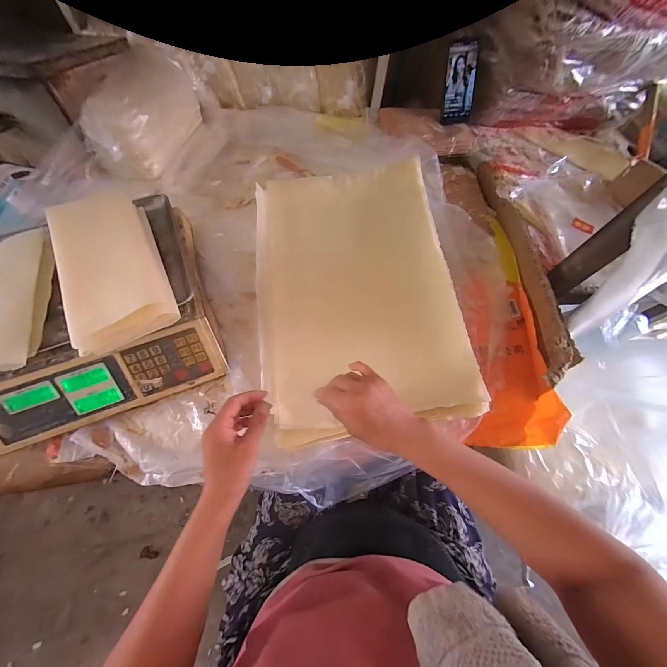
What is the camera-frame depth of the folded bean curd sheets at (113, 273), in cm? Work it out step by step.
Edge pixels: (86, 197), (128, 345)
True span parallel to the image plane ≈ 21.6 cm
Span in the image = √((128 - 86)² + (345 - 197)²) = 154 px
Focal length ≈ 280 px
Distance from the camera = focal length × true span / span in the image = 280 × 21.6 / 154 = 39.3 cm
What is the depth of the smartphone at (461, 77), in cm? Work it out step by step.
Edge pixels: (466, 39), (455, 124)
True span parallel to the image plane ≈ 20.5 cm
Span in the image = √((466 - 455)² + (124 - 39)²) = 86 px
Distance from the camera = focal length × true span / span in the image = 280 × 20.5 / 86 = 66.7 cm
